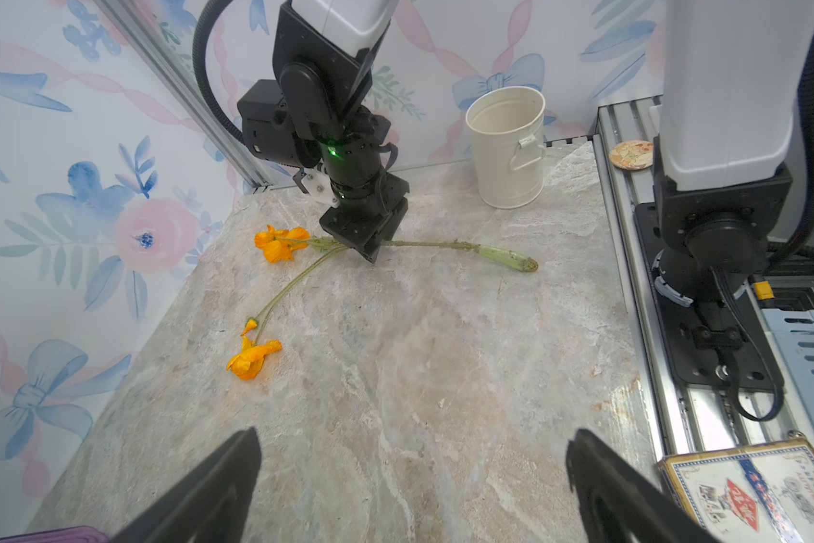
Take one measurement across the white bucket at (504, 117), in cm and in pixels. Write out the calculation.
Real span ≈ 8.5 cm
Opposite edges: (471, 146), (543, 148)
Apparent span = √((543 − 471)² + (148 − 146)²) = 72 px
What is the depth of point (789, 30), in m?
0.159
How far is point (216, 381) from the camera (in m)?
0.451
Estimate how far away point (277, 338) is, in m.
0.457
